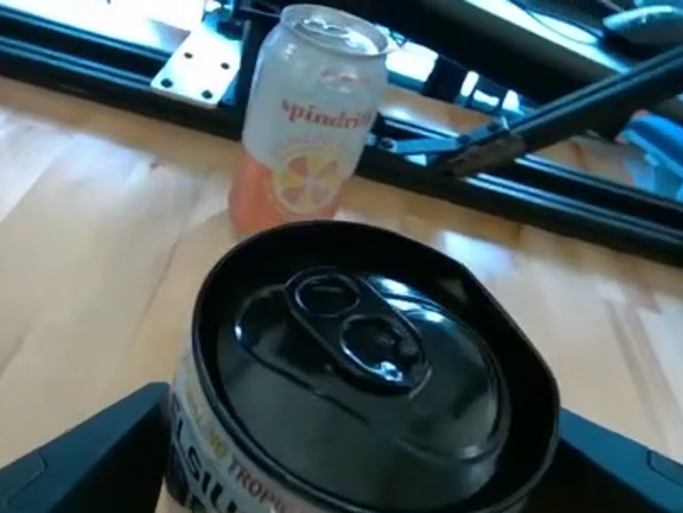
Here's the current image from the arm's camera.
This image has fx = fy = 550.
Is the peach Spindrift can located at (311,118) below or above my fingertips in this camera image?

Above.

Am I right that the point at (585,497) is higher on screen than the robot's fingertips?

No.

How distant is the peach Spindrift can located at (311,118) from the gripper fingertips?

Around 18.9 cm.

